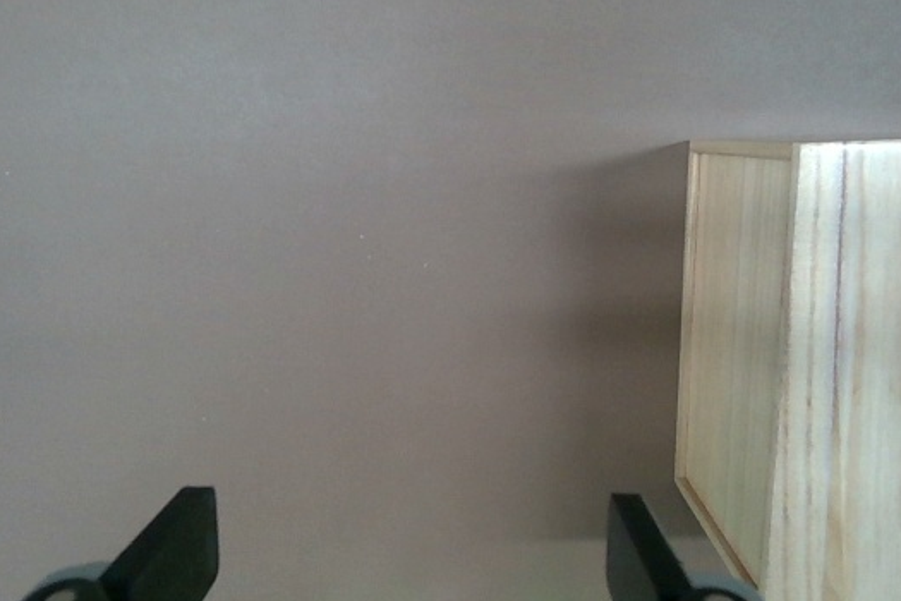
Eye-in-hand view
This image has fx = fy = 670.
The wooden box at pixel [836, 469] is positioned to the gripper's right.
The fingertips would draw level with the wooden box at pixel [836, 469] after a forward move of 28.4 centimeters.
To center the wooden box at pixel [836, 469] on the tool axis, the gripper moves 27.3 centimeters to the right and 9.3 centimeters down.
